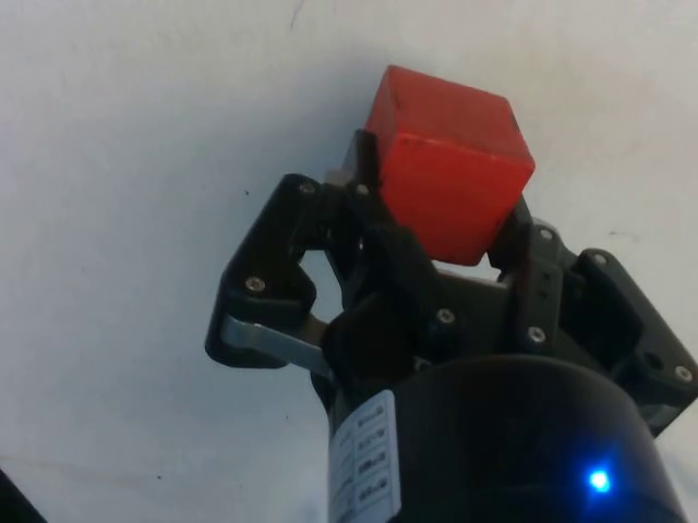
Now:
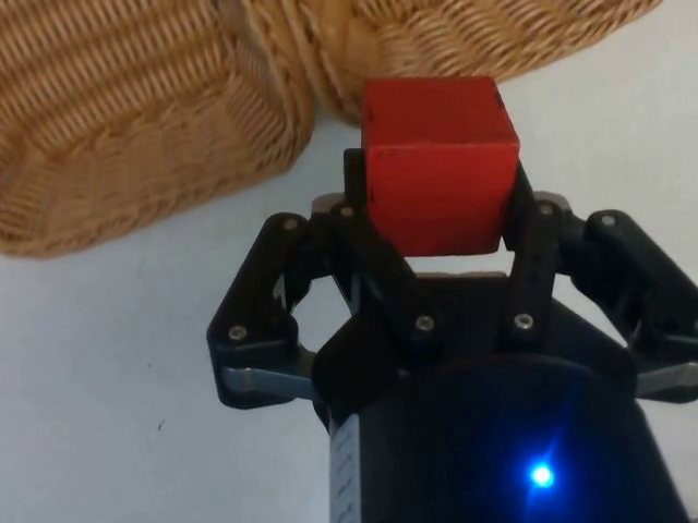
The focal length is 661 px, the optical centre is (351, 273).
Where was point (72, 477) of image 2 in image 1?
[85, 340]
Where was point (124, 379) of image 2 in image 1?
[207, 207]
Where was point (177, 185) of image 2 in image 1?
out of view
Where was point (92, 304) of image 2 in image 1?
[204, 62]
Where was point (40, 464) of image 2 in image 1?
[49, 309]
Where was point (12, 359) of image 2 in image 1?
[61, 125]
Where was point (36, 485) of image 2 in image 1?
[34, 339]
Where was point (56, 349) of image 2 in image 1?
[128, 126]
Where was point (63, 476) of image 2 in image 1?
[74, 336]
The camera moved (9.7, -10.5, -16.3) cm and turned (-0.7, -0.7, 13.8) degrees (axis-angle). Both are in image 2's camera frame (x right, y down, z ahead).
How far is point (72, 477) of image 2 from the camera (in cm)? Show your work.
Same point in image 1: (85, 340)
Lens distortion: small
Without the rotation = (85, 340) rotated by (0.7, 0.7, -13.8) degrees = (117, 392)
Shift in y = 392 - 477 = -85 px
Pixels from centre = 392 - 273 = 119 px
Depth = (focal length * move down - pixels from centre * move ahead) / shift = (661 * (-10.5) - 119 * (-16.3)) / (-85) = (-6940.5 - (-1939.7)) / (-85) = -5000.8 / (-85) = 58.8 cm
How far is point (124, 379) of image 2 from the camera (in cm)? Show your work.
Same point in image 1: (207, 207)
Lens distortion: small
Without the rotation = (207, 207) rotated by (0.7, 0.7, -13.8) degrees = (203, 234)
Shift in y = 234 - 379 = -145 px
Pixels from centre = 234 - 273 = -39 px
Depth = (focal length * move down - pixels from centre * move ahead) / shift = (661 * (-10.5) - (-39) * (-16.3)) / (-145) = (-6940.5 - 635.7) / (-145) = -7576.2 / (-145) = 52.2 cm
